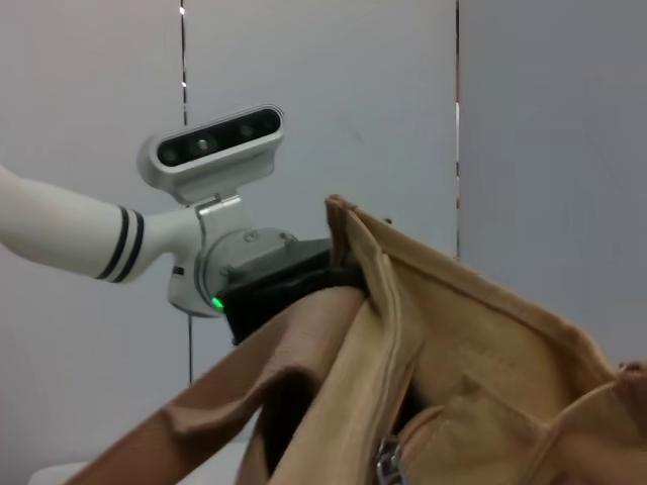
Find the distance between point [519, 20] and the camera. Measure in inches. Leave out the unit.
32.5
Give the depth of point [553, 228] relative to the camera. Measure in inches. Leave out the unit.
30.7
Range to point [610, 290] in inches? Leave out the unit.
27.7
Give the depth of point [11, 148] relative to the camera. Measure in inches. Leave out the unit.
30.5
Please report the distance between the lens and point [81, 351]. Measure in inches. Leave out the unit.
32.0
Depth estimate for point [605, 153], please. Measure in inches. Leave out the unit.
27.6
